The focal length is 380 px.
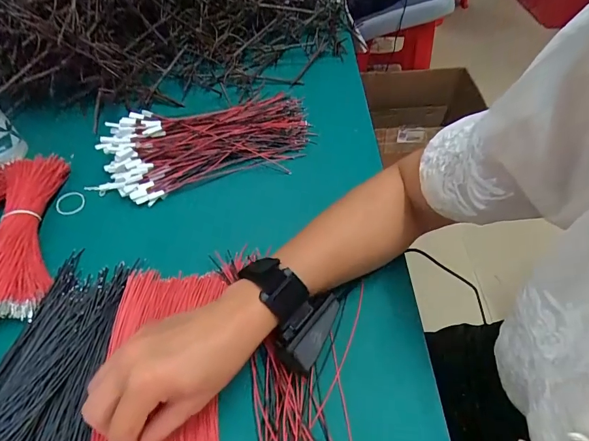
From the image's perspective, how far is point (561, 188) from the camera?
0.804 feet

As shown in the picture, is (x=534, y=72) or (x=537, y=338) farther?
(x=537, y=338)

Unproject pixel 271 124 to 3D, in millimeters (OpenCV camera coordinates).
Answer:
(-31, -127, 506)

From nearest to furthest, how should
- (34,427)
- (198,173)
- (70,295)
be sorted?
(34,427) → (70,295) → (198,173)

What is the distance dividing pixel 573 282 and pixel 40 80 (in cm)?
66.1

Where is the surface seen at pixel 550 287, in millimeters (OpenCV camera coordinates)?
(166, 43, 249)

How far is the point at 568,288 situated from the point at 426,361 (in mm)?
160

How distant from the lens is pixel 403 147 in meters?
1.189

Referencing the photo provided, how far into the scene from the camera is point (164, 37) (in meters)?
0.571

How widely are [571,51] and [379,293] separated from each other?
0.242 metres

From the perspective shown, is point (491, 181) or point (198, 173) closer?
point (491, 181)

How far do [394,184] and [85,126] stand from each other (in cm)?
50.0

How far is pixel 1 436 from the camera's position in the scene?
0.295 metres

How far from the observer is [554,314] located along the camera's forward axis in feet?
0.818

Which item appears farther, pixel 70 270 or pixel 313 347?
pixel 70 270

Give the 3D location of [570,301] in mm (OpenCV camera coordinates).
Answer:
(172, 51, 238)

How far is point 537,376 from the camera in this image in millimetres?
269

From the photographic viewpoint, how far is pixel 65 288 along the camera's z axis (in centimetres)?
38.3

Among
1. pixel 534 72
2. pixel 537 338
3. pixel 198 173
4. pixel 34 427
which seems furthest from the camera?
pixel 198 173

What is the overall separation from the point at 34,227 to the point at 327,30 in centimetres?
51.0

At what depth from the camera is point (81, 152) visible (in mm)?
637

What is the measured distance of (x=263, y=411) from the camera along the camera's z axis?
0.310 meters

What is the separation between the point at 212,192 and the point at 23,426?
30.9 centimetres
